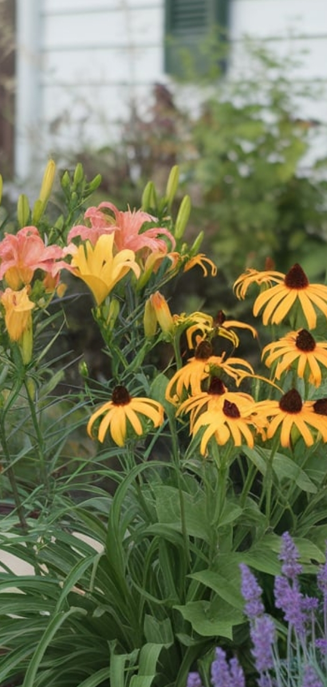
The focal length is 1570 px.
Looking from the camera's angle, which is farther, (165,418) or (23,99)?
(23,99)

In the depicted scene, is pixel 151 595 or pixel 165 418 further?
pixel 165 418

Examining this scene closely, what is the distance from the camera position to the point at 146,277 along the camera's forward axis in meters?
3.00

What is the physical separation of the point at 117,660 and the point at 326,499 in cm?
64

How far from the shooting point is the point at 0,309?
299 cm

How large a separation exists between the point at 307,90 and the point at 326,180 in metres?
0.41

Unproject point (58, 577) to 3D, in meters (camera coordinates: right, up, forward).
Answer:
(-0.22, -0.48, 3.22)

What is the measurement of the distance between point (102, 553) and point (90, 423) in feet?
1.01

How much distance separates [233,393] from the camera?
292 centimetres

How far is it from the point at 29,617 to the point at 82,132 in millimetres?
5475

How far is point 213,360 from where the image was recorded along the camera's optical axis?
2979mm

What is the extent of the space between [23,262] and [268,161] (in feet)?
13.7

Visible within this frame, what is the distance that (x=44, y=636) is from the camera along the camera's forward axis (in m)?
2.84

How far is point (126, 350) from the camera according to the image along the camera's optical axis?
3.21m

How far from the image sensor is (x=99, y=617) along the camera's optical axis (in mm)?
3133

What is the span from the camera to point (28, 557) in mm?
3231

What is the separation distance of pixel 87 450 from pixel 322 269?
197 cm

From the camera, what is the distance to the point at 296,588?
8.66ft

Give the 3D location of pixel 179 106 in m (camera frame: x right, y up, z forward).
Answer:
(0.08, 1.19, 7.99)

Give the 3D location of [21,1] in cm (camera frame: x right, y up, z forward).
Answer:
(-90, 215, 1005)

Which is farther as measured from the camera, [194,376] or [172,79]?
[172,79]

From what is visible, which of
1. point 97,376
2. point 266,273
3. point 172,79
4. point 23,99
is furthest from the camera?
point 23,99

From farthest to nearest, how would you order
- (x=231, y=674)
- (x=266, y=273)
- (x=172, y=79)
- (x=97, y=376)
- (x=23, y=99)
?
(x=23, y=99) > (x=172, y=79) > (x=97, y=376) > (x=266, y=273) > (x=231, y=674)
